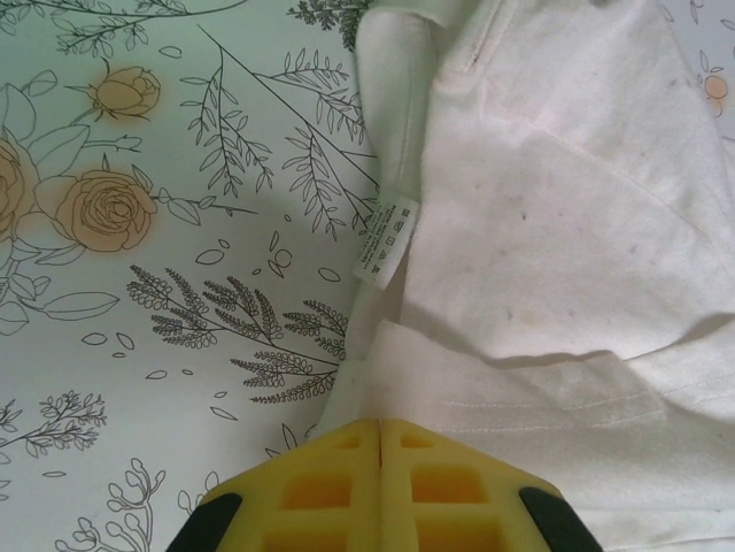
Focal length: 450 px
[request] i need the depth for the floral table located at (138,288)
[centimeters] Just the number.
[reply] 14.1
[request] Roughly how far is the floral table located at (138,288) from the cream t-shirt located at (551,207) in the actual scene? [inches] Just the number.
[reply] 5.8
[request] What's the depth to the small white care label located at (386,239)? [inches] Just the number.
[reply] 5.9
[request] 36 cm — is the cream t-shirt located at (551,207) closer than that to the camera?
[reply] yes
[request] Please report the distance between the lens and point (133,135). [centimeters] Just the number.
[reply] 14.5
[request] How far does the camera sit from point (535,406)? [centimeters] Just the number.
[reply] 16.0
